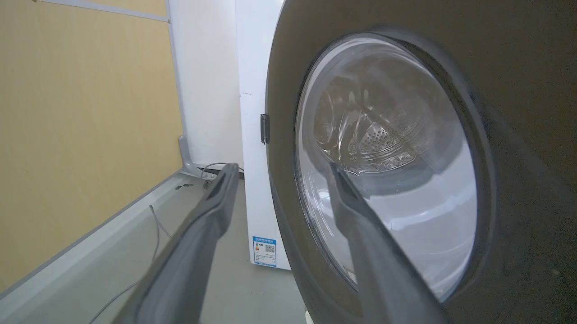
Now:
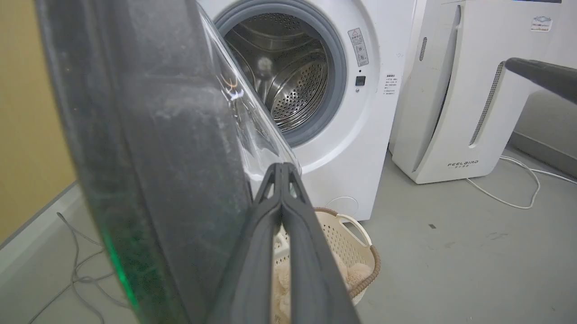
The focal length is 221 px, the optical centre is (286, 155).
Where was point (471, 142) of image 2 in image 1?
out of view
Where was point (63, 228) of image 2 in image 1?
[149, 219]
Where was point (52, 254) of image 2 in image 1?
[138, 243]
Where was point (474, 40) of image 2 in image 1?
out of view
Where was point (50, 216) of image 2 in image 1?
[144, 207]
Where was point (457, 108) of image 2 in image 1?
out of view
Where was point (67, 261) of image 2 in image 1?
[149, 254]
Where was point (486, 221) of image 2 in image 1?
out of view
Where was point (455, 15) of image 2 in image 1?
out of view
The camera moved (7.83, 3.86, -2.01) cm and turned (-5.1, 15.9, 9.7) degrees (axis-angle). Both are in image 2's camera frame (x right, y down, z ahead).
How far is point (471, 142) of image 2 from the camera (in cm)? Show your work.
In image 1: out of view, so can't triangulate
Depth ≈ 84.4 cm
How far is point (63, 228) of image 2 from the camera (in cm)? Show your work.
In image 1: (149, 219)
Lens distortion: too large to triangulate
Depth ≈ 77.5 cm
